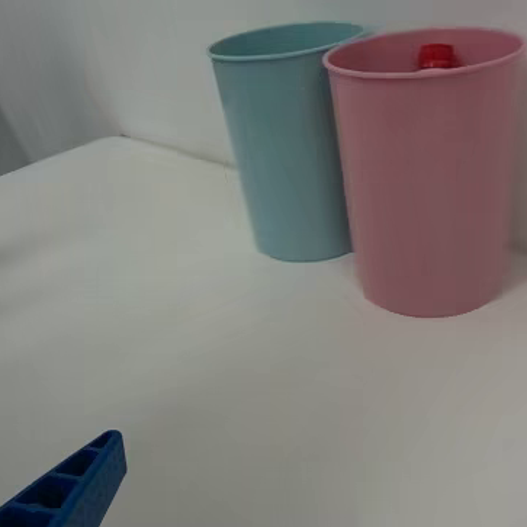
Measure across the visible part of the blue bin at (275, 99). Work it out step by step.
Actual span ≈ 26.4 cm
Opposite edges: (285, 25), (285, 259)
Span in pixels = 259 − 25 = 234 px
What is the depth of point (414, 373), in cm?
46.4
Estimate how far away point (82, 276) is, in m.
0.66
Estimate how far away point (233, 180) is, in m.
0.85
